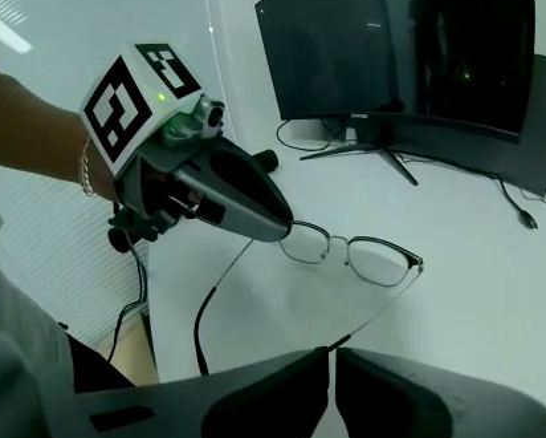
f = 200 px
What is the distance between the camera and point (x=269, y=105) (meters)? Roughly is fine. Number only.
0.81
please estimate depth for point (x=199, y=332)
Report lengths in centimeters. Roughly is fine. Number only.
18
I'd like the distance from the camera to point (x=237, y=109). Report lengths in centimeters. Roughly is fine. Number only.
78
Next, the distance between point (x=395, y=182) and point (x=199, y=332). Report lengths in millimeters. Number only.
383
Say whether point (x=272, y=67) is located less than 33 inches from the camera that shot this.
yes
